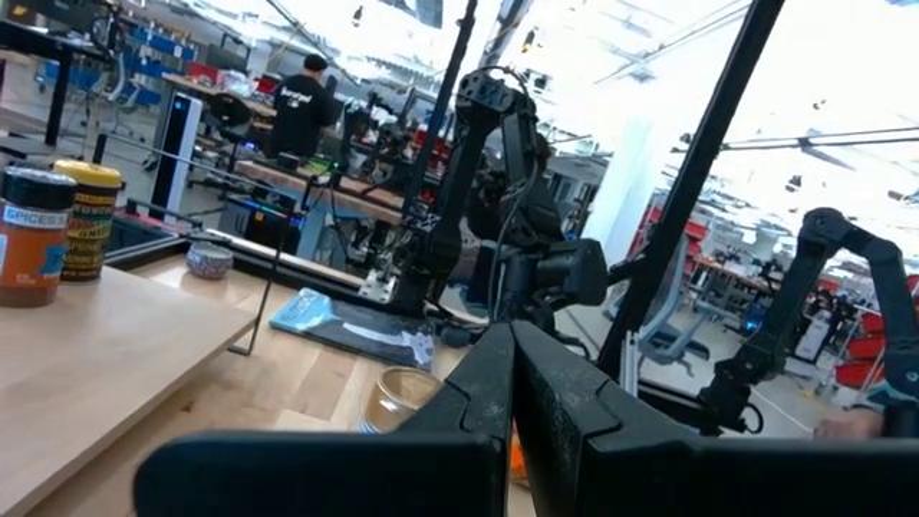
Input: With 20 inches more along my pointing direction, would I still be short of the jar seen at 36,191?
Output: no
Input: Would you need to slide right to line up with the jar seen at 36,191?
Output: no
